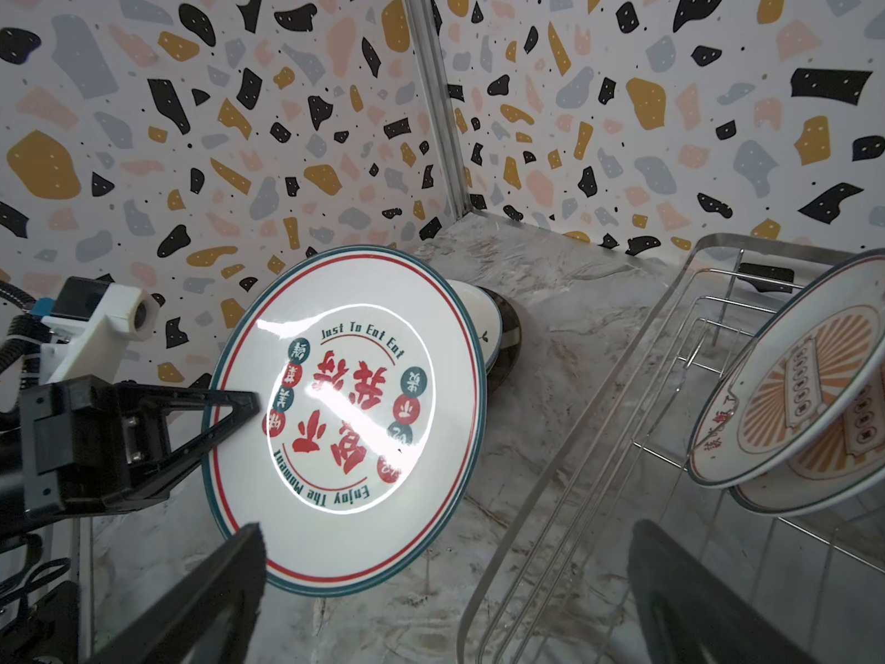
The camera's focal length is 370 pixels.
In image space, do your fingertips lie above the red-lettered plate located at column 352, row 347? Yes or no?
No.
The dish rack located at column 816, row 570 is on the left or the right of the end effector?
My answer: right.
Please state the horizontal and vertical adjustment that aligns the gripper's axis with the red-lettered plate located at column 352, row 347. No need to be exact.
You'd move 7cm to the left and 4cm down.
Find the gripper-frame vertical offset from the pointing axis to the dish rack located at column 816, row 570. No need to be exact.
The gripper should go 17cm down.
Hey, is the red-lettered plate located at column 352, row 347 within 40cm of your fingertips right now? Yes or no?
Yes
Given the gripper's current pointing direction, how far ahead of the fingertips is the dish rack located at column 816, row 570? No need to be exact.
About 10cm, forward only.
